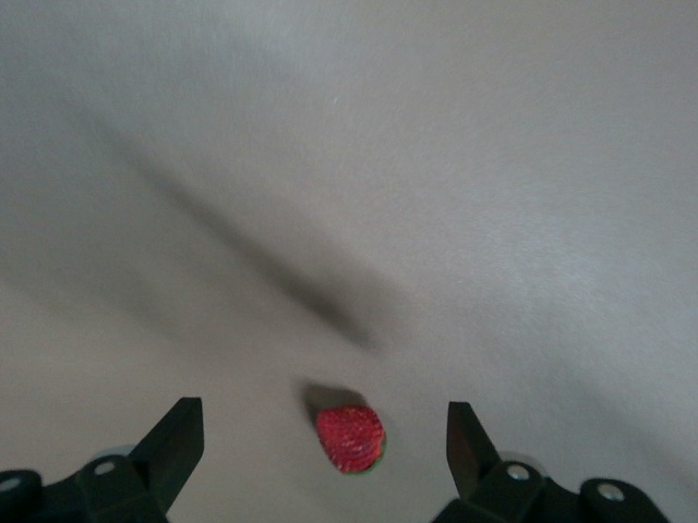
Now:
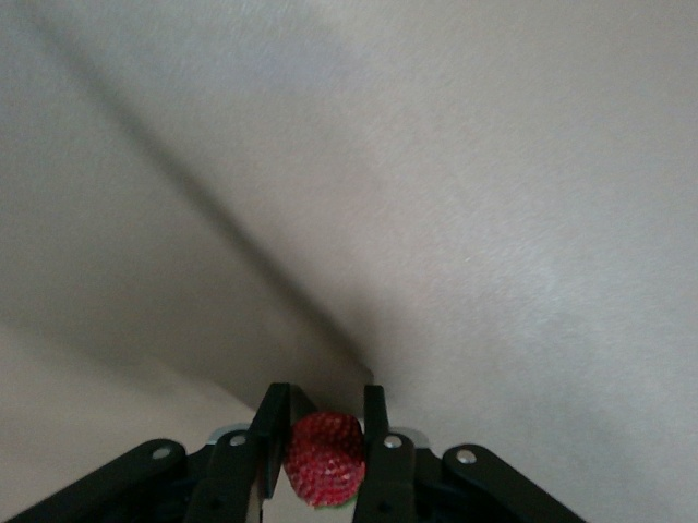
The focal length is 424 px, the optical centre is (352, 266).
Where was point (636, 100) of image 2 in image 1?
[566, 154]
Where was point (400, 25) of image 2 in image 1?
[390, 125]
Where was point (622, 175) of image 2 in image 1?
[565, 207]
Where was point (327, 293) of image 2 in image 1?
[360, 318]
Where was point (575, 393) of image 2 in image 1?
[555, 371]
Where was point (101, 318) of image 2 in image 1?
[198, 355]
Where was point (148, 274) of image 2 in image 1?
[229, 319]
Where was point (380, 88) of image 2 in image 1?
[380, 170]
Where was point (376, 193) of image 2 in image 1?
[387, 242]
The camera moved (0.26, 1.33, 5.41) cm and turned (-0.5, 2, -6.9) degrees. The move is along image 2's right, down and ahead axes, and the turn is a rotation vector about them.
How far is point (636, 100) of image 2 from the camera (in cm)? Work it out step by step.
Same point in image 1: (566, 154)
Lens distortion: small
Without the rotation = (566, 154) rotated by (0.5, -2, 6.9) degrees = (560, 177)
Parallax in y = 177 − 100 = 77 px
Pixels from centre = 177 − 266 = -89 px
Depth = (focal length × move down − pixels from centre × move ahead) ÷ parallax = (424 × 1.33 − (-89) × 5.41) ÷ 77 = (563.92 − (-481.49)) ÷ 77 = 1045.41 ÷ 77 = 13.6 cm
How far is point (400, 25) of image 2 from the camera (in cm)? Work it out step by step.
Same point in image 1: (390, 125)
Lens distortion: small
Without the rotation = (390, 125) rotated by (0.5, -2, 6.9) degrees = (392, 126)
Parallax in y = 126 − 25 = 101 px
Pixels from centre = 126 − 266 = -140 px
Depth = (focal length × move down − pixels from centre × move ahead) ÷ parallax = (424 × 1.33 − (-140) × 5.41) ÷ 101 = (563.92 − (-757.4)) ÷ 101 = 1321.32 ÷ 101 = 13.1 cm
